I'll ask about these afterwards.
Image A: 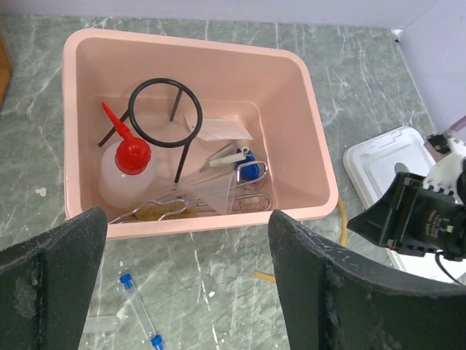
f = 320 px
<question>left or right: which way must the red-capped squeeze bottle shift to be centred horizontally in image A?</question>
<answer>right</answer>
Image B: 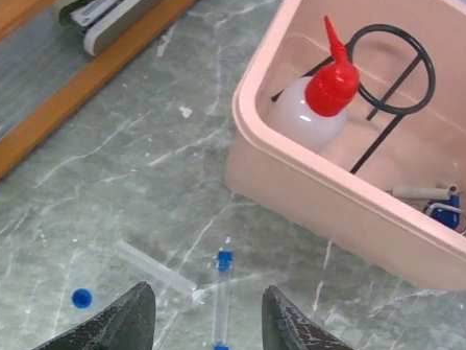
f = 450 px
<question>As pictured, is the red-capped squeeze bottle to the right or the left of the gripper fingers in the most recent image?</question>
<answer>right</answer>
